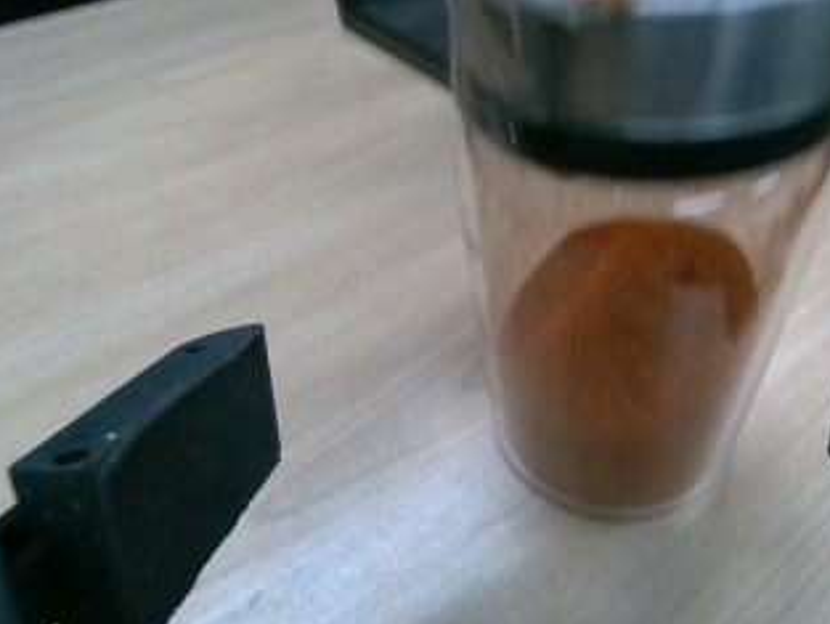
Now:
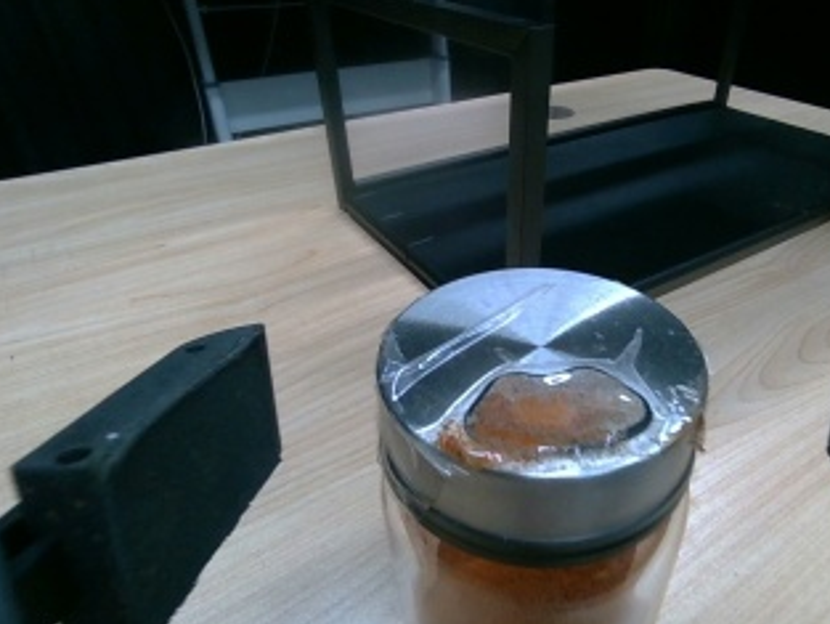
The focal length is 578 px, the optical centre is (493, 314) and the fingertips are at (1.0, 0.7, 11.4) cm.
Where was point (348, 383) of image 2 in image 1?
[383, 187]
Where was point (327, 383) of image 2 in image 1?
[359, 189]
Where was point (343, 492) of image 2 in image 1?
[393, 284]
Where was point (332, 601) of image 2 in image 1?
[398, 383]
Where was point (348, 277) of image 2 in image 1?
[364, 90]
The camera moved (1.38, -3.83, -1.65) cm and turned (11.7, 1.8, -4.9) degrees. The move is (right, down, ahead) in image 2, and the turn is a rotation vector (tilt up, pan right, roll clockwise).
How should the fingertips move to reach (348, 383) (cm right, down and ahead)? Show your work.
Same point in image 1: (383, 187)
Lens distortion: small
Corrected for the turn = (383, 187) rotated by (-11.7, -1.8, 4.9) degrees = (373, 297)
Shift in y = 297 - 383 = -86 px
Pixels from centre = 297 - 314 = -17 px
Depth = (focal length · move down - pixels from centre · move ahead) / shift = (578 · (-3.83) - (-17) · (-1.65)) / (-86) = (-2213.74 - 28.05) / (-86) = -2241.79 / (-86) = 26.1 cm
Right of the camera = (x - centre x) · depth / focal length = (348 - 493) · 26.1 / 578 = -6.5 cm
Down from the camera = (y - centre y) · depth / focal length = (383 - 314) · 26.1 / 578 = 3.1 cm
Offset = (right, down, depth) - fingertips = (-6.5, 3.1, 26.1) - (1.0, 0.7, 11.4) = (-7.5, 2.4, 14.7) cm
If I closed now, would that point be between the fingertips? no
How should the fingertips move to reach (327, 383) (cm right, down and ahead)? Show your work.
Same point in image 1: (359, 189)
Lens distortion: small
Corrected for the turn = (359, 189) rotated by (-11.7, -1.8, 4.9) degrees = (349, 297)
Shift in y = 297 - 383 = -86 px
Pixels from centre = 297 - 314 = -17 px
Depth = (focal length · move down - pixels from centre · move ahead) / shift = (578 · (-3.83) - (-17) · (-1.65)) / (-86) = (-2213.74 - 28.05) / (-86) = -2241.79 / (-86) = 26.1 cm
Right of the camera = (x - centre x) · depth / focal length = (327 - 493) · 26.1 / 578 = -7.5 cm
Down from the camera = (y - centre y) · depth / focal length = (383 - 314) · 26.1 / 578 = 3.1 cm
Offset = (right, down, depth) - fingertips = (-7.5, 3.1, 26.1) - (1.0, 0.7, 11.4) = (-8.5, 2.4, 14.7) cm
If I closed now, would that point be between the fingertips? no
